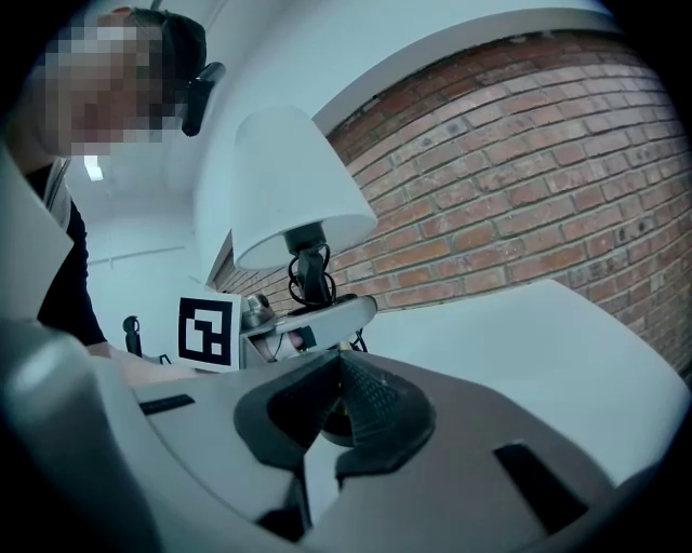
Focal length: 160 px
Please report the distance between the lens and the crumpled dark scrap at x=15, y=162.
I can't answer that: there isn't a crumpled dark scrap in the photo.

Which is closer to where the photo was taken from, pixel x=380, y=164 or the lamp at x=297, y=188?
Should be the lamp at x=297, y=188.

